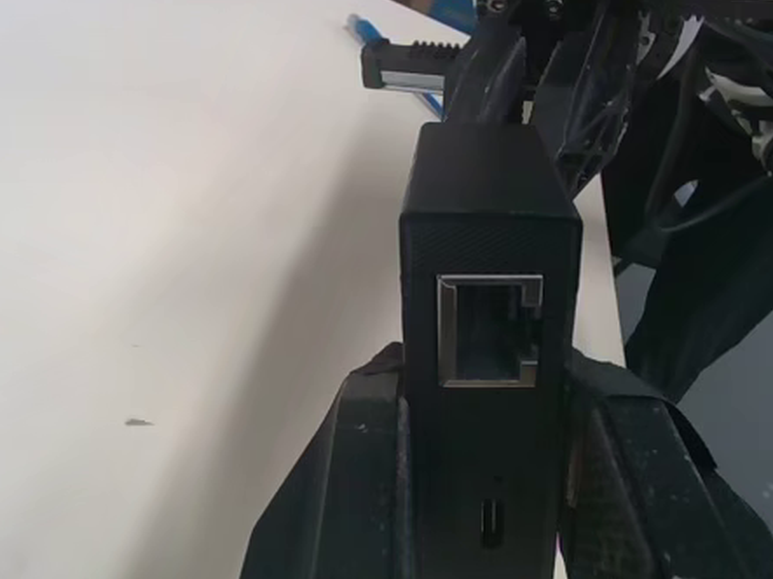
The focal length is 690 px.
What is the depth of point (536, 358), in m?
0.080
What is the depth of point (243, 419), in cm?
21.6
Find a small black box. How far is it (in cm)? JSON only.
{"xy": [489, 346], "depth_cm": 8.1}
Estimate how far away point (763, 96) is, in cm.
32.3
